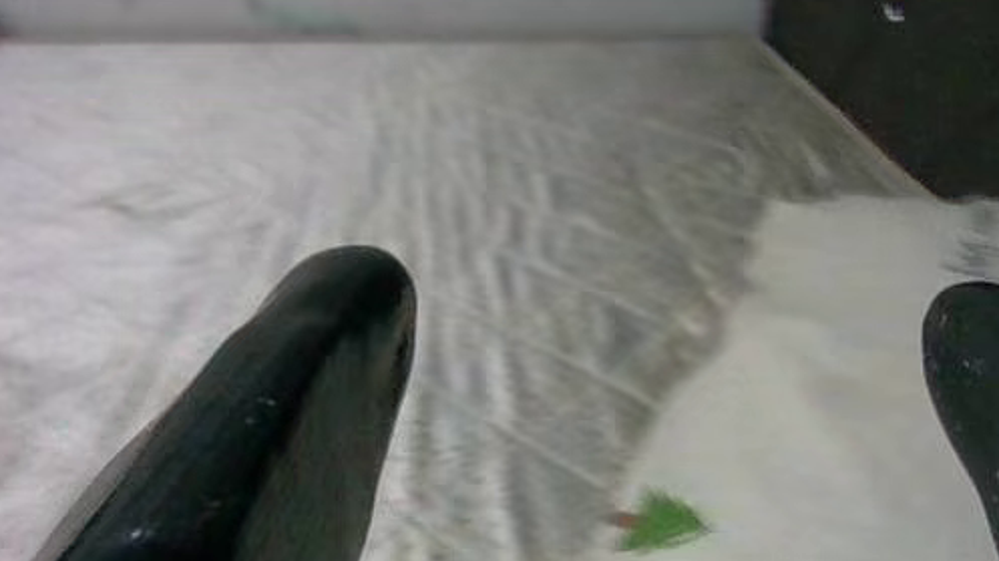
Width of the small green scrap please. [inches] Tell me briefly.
roughly 1.6in
